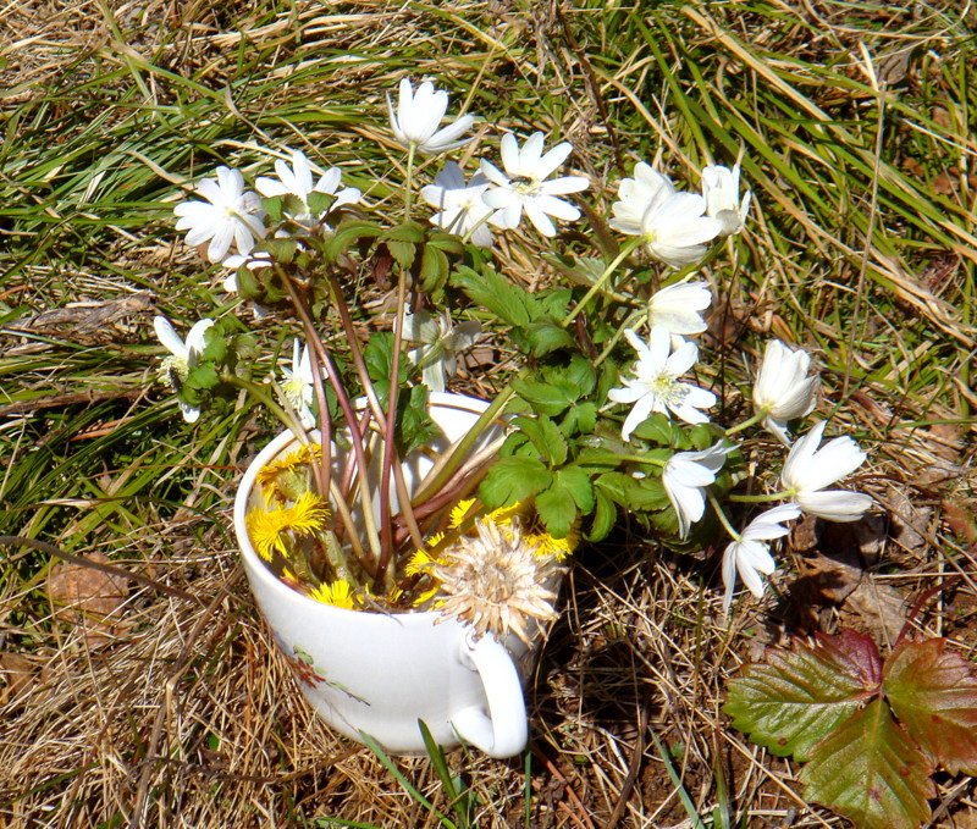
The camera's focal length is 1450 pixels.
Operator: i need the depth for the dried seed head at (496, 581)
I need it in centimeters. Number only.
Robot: 34
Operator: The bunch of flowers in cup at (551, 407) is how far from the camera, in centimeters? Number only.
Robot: 37
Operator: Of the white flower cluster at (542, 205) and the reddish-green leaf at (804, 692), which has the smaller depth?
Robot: white flower cluster
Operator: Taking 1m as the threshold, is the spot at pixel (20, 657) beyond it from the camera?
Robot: No
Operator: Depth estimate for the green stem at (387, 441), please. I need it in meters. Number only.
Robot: 0.39
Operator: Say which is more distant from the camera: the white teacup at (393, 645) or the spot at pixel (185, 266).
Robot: spot at pixel (185, 266)
